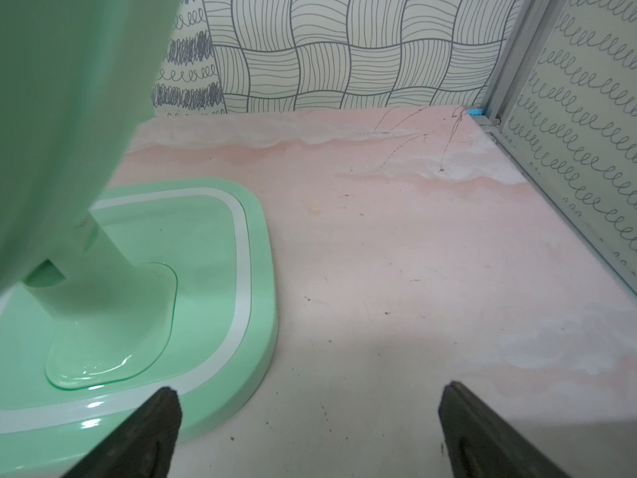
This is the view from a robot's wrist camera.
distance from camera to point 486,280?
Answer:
~8.6 inches.
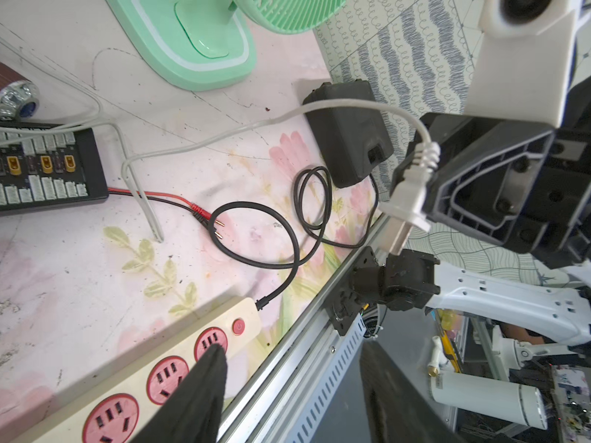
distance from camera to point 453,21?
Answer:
~19.5 inches.
